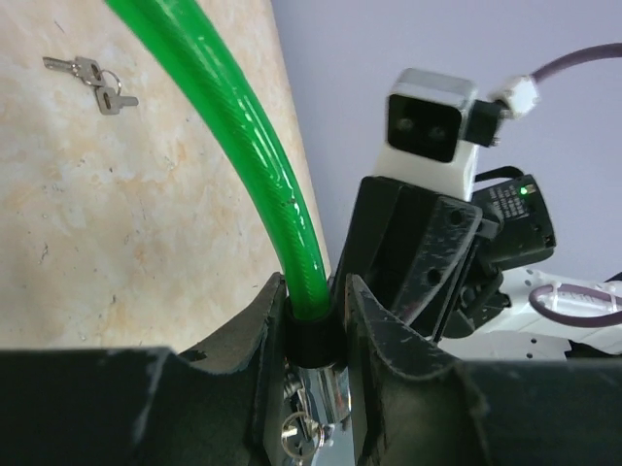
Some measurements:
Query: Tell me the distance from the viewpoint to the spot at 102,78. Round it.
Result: approx. 26 centimetres
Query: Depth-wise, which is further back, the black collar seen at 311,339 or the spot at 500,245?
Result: the spot at 500,245
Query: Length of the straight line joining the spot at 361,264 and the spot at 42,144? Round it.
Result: approx. 19 centimetres
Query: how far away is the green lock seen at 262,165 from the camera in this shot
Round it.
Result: approx. 9 centimetres
